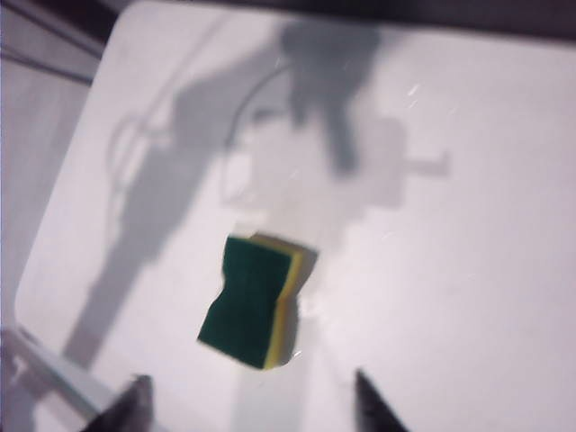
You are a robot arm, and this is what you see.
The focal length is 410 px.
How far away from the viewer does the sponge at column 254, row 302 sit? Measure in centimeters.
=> That's 35.0 cm.
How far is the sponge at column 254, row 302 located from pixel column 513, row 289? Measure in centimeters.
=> About 20.0 cm.
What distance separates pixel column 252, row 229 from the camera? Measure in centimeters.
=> I'd say 40.4 cm.
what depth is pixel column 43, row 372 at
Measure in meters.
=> It's 0.489 m away.
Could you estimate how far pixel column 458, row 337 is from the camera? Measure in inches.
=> Pixel column 458, row 337 sits about 12.1 in away.
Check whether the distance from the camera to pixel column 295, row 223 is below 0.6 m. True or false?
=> True
